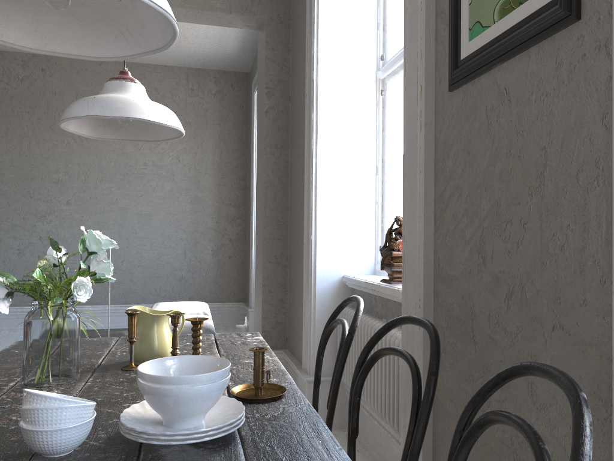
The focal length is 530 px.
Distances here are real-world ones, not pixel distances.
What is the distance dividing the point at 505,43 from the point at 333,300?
2.13 meters

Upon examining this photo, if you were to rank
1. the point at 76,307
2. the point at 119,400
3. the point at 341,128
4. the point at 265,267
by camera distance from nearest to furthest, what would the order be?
the point at 119,400 → the point at 341,128 → the point at 265,267 → the point at 76,307

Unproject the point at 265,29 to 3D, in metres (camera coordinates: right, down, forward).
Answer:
(-0.49, -1.51, 3.99)

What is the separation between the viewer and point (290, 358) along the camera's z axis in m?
3.67

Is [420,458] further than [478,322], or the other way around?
[420,458]

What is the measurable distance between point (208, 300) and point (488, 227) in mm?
5896

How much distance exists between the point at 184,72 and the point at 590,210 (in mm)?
6550

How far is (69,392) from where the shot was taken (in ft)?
4.31

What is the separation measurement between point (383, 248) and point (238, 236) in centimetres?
450

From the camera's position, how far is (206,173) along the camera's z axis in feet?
22.4

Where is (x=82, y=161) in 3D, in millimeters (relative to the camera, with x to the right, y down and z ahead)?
(-3010, -842, 6459)

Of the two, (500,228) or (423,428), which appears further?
(500,228)

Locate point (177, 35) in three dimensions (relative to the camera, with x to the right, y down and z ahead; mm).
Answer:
(-259, -330, 900)

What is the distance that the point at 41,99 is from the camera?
6351 mm

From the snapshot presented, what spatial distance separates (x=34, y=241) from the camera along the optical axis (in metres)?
6.31

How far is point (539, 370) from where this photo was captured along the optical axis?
0.86m

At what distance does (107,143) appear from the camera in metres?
6.53

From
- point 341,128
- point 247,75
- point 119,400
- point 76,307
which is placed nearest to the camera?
point 119,400

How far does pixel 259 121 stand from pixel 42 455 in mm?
3519

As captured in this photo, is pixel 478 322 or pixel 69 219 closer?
pixel 478 322

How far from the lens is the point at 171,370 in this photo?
3.66 ft

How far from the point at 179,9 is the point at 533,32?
333 centimetres

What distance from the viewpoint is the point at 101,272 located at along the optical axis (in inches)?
58.0
